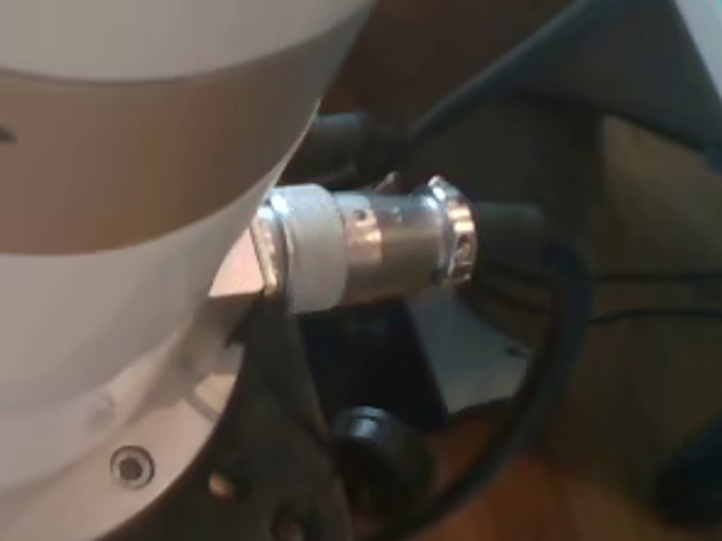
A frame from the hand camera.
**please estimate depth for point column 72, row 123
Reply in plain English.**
Along the camera's viewing axis, point column 72, row 123 is 0.14 metres out.

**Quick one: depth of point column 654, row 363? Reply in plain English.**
From the viewpoint of this photo, point column 654, row 363 is 1.35 metres away.

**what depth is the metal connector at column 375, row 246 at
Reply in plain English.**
Seen from the camera, the metal connector at column 375, row 246 lies at a depth of 0.29 metres.

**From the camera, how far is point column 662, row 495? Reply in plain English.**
From the lens, point column 662, row 495 is about 1.27 metres away.

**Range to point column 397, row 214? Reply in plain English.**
The z-distance from the camera to point column 397, row 214 is 0.30 metres.

